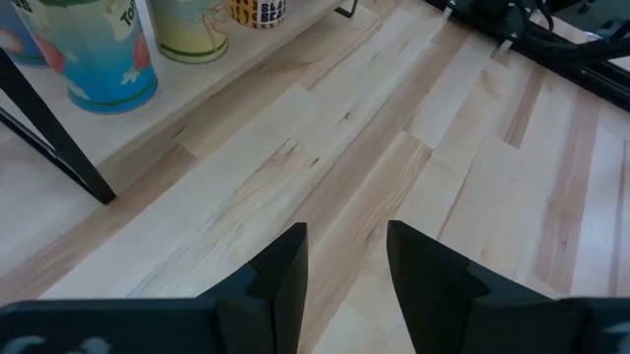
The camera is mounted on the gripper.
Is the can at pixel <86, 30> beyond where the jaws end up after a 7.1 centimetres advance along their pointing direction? yes
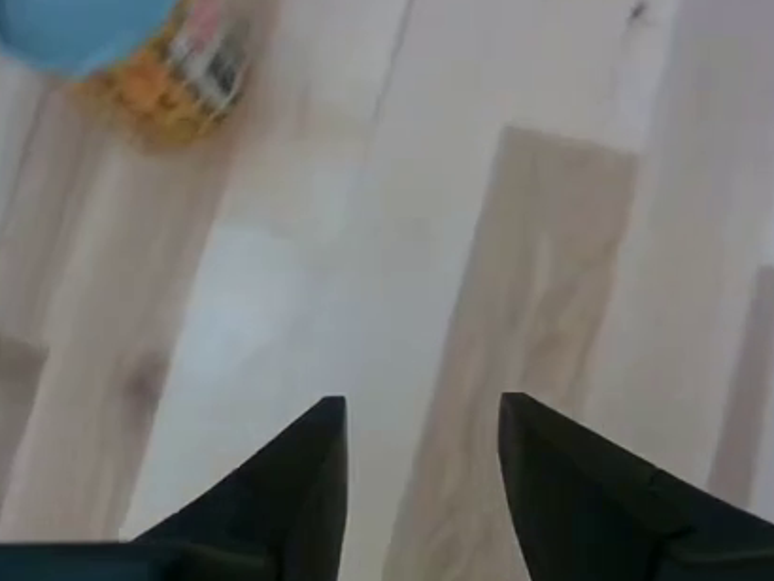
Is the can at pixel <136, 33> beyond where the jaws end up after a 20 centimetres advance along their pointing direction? no
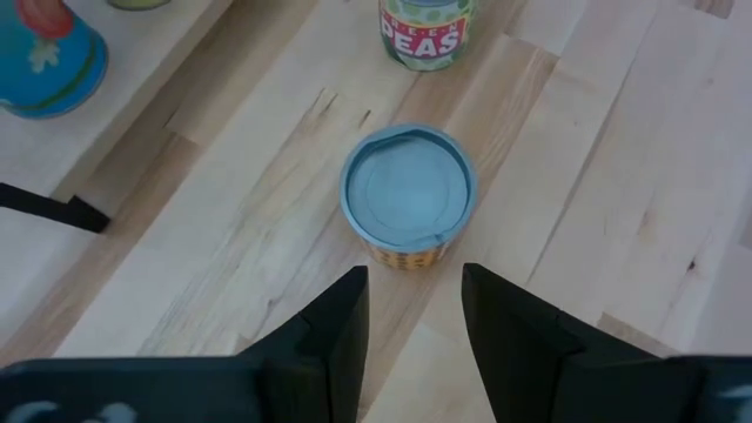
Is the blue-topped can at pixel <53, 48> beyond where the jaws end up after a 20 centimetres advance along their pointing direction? no
